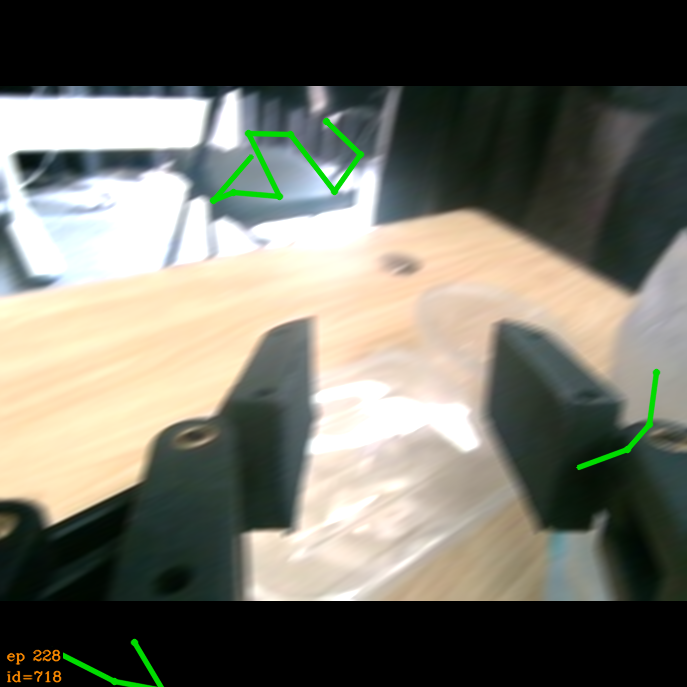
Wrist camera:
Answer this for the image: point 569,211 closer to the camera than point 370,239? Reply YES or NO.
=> NO
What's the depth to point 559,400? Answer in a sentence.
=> The distance between the lens and point 559,400 is 8 centimeters.
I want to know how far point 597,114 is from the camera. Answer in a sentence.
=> The distance between the lens and point 597,114 is 124 centimeters.
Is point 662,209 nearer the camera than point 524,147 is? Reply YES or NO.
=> YES
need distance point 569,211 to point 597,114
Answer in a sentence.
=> The actual distance between point 569,211 and point 597,114 is close to 26 centimeters.
